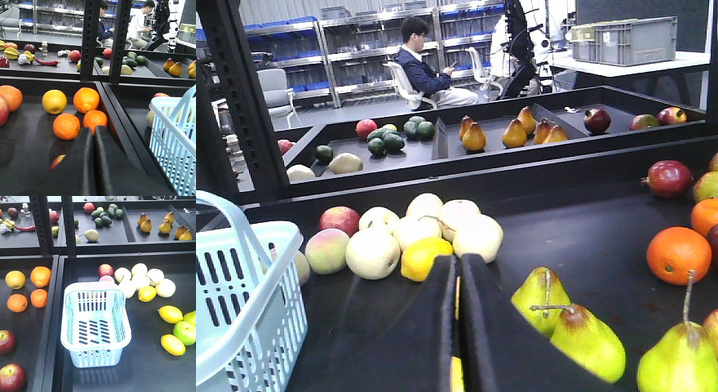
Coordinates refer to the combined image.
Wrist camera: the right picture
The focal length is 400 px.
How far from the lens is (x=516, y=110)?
1659mm

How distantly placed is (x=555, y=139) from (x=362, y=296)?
2.214ft

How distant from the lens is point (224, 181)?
0.911 metres

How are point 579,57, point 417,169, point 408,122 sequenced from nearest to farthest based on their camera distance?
point 417,169 < point 408,122 < point 579,57

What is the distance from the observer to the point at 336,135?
5.310ft

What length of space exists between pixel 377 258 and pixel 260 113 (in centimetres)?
45.2

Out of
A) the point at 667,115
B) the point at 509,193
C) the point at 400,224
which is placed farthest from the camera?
the point at 667,115

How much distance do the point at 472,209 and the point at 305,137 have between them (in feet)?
3.070

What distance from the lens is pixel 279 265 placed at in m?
0.438

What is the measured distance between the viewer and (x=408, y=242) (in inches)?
26.37

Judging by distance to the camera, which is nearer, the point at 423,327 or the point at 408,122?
the point at 423,327

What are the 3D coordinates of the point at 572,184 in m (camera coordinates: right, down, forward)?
(0.262, 0.002, 0.903)

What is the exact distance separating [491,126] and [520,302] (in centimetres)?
111.8

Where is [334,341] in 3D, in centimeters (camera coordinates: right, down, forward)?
(-15.8, 20.7, 53.5)

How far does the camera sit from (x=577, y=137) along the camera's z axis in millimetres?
1103

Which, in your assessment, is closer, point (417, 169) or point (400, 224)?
point (400, 224)

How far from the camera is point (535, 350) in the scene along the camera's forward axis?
2.80 inches

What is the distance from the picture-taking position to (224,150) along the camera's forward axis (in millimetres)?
923

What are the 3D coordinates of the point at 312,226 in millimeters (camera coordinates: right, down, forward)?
(-307, 92, 879)

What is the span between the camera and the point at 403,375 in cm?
6.2

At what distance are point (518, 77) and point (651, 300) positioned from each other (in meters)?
2.181

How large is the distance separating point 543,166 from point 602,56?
1.774 m

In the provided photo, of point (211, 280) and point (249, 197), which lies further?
point (249, 197)
